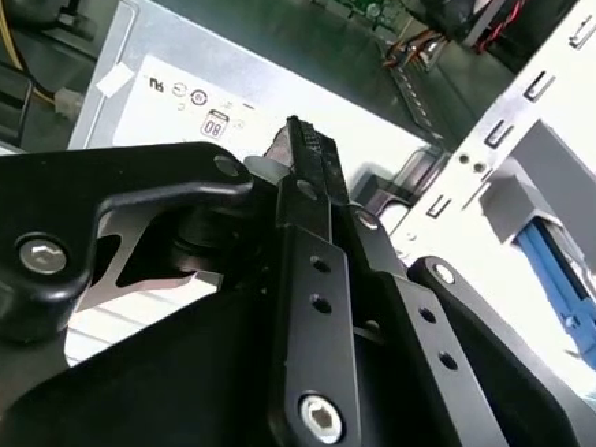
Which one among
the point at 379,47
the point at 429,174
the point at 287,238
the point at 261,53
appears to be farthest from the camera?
the point at 379,47

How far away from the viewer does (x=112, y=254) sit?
3.80 inches

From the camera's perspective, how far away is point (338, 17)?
0.336 m

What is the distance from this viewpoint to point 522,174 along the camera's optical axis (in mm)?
407

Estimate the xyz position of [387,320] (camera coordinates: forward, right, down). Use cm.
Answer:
(9.8, 1.6, 1.7)

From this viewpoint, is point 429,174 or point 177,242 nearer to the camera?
point 177,242

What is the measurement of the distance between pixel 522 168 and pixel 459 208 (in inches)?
7.25

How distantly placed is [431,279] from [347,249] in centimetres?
1.9

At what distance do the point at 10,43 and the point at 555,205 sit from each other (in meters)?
0.327

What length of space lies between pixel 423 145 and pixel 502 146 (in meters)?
0.030

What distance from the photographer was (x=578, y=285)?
0.335 meters

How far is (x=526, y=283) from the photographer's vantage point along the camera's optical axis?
479 millimetres

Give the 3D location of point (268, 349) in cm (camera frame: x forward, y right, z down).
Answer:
(7.6, -0.4, 1.7)

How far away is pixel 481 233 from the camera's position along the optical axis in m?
0.446

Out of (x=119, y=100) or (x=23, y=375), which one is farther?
(x=119, y=100)

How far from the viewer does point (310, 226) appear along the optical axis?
0.111 meters

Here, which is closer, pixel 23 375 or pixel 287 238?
pixel 23 375

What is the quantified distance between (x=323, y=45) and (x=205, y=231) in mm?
173

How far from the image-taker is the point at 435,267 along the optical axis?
0.123 metres

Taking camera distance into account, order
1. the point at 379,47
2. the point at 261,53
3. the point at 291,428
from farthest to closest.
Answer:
the point at 379,47 → the point at 261,53 → the point at 291,428

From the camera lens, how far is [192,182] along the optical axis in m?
0.105

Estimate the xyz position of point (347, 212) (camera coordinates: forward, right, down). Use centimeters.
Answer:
(12.8, 1.2, -0.3)
